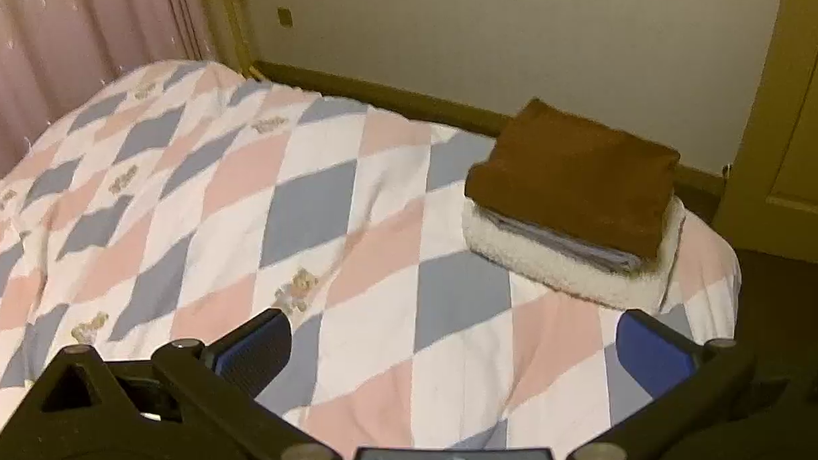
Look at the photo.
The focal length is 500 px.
The real width of the brown garment located at 578,178 is roughly 23.6 cm.
